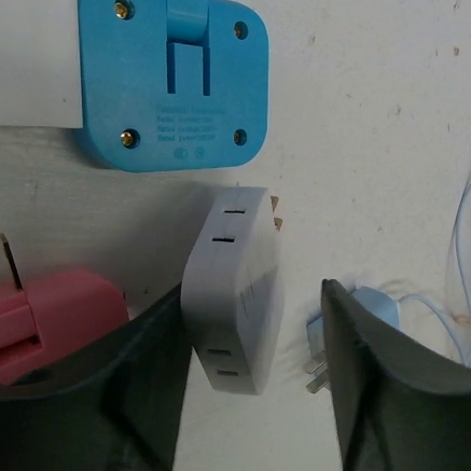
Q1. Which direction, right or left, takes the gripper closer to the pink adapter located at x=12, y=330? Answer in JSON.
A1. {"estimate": "left"}

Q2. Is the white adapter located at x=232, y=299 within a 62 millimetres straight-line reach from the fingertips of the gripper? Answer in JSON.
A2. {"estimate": true}

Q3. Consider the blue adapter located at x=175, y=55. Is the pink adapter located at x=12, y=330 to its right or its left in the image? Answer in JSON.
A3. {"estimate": "left"}

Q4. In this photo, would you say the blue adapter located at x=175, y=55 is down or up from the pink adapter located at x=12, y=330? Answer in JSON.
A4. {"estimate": "up"}

